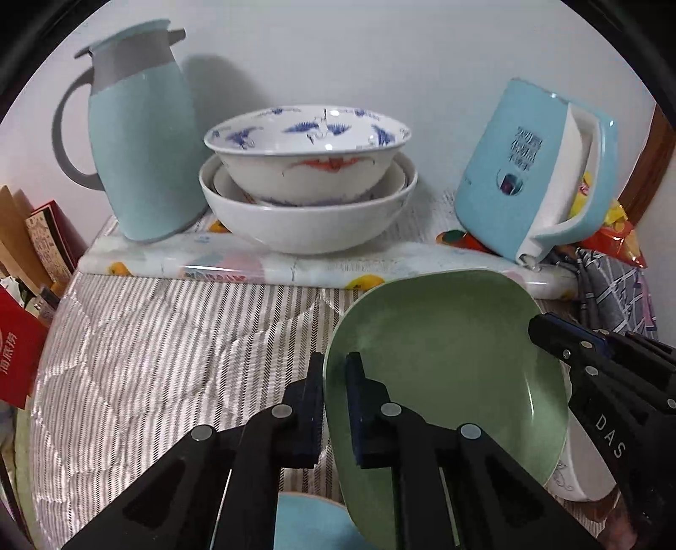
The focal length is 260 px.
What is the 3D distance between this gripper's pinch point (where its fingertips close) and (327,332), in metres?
0.067

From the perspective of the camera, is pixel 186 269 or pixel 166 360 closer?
pixel 166 360

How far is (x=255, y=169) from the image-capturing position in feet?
0.507

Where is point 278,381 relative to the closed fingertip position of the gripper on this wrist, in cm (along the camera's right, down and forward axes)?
(-3.9, 2.6, 4.3)

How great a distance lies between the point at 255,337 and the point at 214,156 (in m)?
0.174

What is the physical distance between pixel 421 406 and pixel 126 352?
234mm

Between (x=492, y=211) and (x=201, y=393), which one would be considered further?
(x=492, y=211)

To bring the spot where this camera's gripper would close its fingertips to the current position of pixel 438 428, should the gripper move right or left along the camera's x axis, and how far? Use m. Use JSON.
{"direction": "right", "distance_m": 0.035}

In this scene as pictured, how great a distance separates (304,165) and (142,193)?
0.178 m

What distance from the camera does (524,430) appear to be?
0.388 feet

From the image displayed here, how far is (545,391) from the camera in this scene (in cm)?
11.7

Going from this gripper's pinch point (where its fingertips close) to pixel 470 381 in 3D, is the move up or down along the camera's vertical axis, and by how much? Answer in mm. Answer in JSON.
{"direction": "down", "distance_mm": 19}

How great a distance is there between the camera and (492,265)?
0.213 metres

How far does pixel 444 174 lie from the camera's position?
1.053 ft

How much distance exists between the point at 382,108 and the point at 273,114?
132 mm

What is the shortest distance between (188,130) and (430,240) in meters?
0.280

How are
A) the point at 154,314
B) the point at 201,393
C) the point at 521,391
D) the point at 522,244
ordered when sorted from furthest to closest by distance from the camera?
the point at 522,244 → the point at 154,314 → the point at 201,393 → the point at 521,391

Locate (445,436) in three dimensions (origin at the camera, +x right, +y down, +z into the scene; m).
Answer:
(0.036, 0.046, 0.070)

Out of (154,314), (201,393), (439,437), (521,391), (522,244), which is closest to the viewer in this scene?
(439,437)

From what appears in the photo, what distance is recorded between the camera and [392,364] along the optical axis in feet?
0.454

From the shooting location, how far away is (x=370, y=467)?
6.7 cm

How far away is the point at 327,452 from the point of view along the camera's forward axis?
0.147 m

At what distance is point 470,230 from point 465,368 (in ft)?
0.616

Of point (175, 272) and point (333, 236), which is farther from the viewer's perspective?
point (175, 272)

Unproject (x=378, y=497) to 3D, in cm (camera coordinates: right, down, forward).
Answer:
(2.2, 10.0, 9.8)

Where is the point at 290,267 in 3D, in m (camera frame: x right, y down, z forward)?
(-0.035, -0.022, 0.204)

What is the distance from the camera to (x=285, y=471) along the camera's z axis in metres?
0.138
